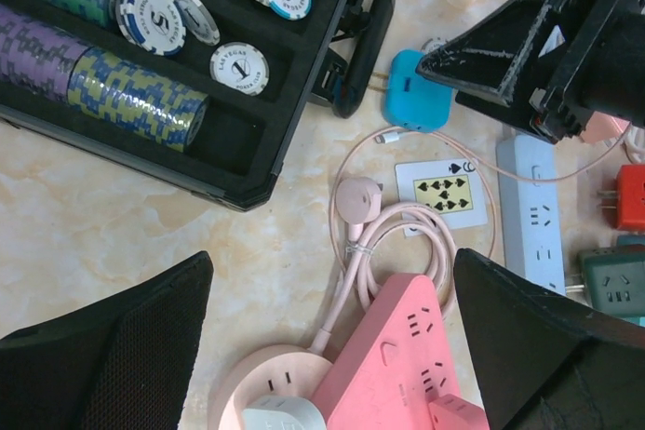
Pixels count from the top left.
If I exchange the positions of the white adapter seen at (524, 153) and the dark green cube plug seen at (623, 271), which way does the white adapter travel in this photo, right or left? Right
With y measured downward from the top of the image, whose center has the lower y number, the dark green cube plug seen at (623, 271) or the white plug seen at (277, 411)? The dark green cube plug
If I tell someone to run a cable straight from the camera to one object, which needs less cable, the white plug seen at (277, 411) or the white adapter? The white plug
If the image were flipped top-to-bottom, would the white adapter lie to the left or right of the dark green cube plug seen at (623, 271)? Left
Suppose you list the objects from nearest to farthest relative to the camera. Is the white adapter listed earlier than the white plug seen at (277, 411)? No
